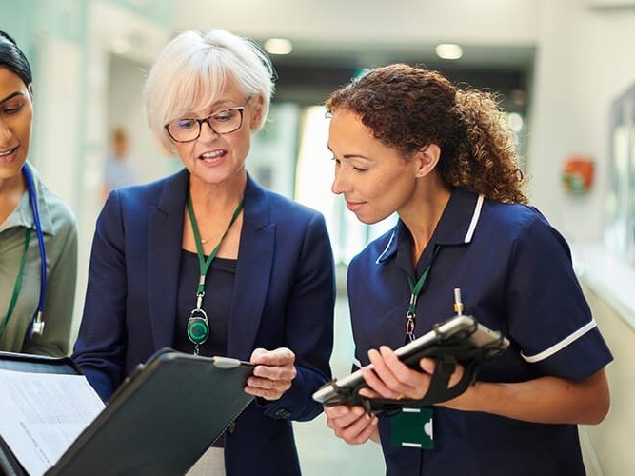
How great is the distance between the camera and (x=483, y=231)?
205 cm

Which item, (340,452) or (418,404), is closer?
(418,404)

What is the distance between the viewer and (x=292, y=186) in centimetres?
1447

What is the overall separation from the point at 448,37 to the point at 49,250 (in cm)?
860

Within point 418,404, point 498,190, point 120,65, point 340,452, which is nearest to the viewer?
point 418,404

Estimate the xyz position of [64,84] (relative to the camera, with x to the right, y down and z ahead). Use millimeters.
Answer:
(-1974, -1200, 7934)

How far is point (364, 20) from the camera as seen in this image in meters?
10.6

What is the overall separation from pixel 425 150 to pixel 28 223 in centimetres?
96

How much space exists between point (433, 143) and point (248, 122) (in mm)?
511

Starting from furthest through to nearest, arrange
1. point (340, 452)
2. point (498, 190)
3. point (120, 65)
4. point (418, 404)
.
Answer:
point (120, 65), point (340, 452), point (498, 190), point (418, 404)

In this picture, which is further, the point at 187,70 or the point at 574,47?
the point at 574,47

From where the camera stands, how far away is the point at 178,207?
8.00 feet

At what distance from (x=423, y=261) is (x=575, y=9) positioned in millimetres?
8815

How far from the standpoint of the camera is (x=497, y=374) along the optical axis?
2.03 m

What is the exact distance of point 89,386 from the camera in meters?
2.13

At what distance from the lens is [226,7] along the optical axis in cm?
1073

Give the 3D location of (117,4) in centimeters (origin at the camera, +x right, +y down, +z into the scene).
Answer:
(-180, -211, 921)

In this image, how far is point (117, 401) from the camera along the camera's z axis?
1.63 metres

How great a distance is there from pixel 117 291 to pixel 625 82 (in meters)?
8.85

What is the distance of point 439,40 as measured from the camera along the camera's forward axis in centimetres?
1065

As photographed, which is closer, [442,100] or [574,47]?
[442,100]

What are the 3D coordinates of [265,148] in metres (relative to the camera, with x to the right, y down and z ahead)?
(-0.74, -1.26, 14.59)

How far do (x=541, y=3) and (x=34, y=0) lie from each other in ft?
17.4
